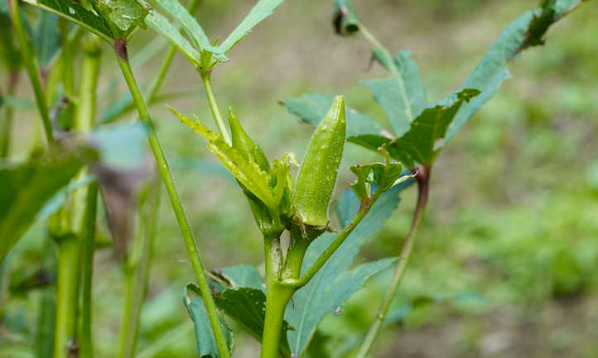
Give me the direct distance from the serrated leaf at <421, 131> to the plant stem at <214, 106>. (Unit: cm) 16.6 centimetres
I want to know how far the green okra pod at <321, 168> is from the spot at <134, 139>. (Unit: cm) 16.2 centimetres
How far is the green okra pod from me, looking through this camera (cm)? 56.6 centimetres
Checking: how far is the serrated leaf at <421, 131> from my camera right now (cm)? 68.2 centimetres
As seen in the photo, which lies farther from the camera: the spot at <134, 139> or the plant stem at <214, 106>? the plant stem at <214, 106>
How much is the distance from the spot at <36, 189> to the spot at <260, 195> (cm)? 12.8 centimetres
